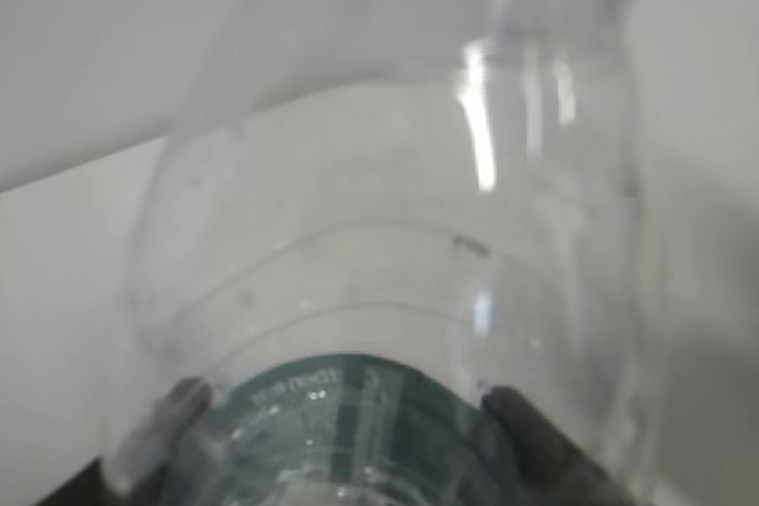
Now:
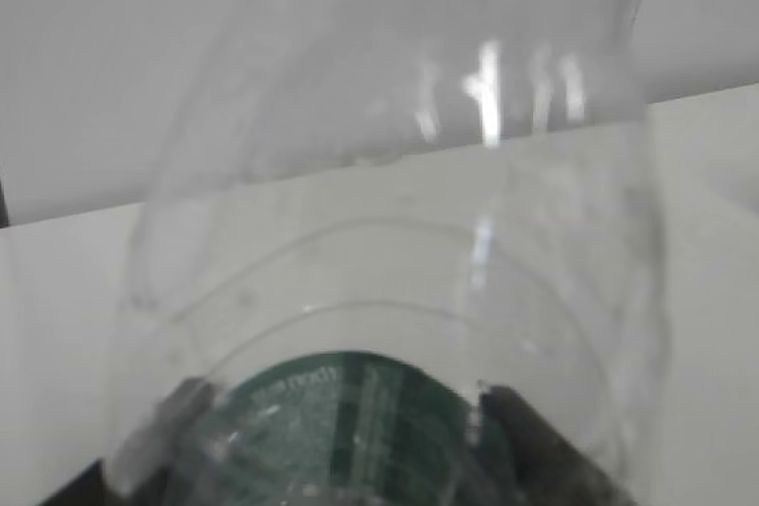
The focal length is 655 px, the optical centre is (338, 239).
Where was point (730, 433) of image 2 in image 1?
[630, 347]
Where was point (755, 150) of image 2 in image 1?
[705, 35]
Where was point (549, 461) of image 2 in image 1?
on the gripper
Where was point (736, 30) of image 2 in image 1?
out of view
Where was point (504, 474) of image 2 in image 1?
on the gripper
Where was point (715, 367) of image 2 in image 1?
[627, 287]
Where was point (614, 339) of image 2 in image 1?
[546, 266]
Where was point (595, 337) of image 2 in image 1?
[530, 266]
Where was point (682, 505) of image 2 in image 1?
[582, 414]
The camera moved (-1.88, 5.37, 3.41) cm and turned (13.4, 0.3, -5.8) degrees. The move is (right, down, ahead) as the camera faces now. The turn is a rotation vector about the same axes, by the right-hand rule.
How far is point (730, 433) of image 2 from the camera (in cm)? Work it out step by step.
In image 1: (630, 347)
Lens distortion: small
Without the rotation = (630, 347) rotated by (-13.4, -0.3, 5.8) degrees = (626, 545)
Shift in y = 545 - 433 = 112 px
Pixels from centre = 545 - 239 = 306 px
Depth = (focal length * move down - pixels from centre * move ahead) / shift = (655 * 5.37 - 306 * 3.41) / 112 = (3517.35 - 1043.46) / 112 = 2473.89 / 112 = 22.1 cm
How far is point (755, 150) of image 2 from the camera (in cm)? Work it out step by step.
In image 1: (705, 35)
Lens distortion: small
Without the rotation = (705, 35) rotated by (-13.4, -0.3, 5.8) degrees = (698, 230)
Shift in y = 230 - 150 = 80 px
Pixels from centre = 230 - 239 = -9 px
Depth = (focal length * move down - pixels from centre * move ahead) / shift = (655 * 5.37 - (-9) * 3.41) / 80 = (3517.35 - (-30.69)) / 80 = 3548.04 / 80 = 44.4 cm
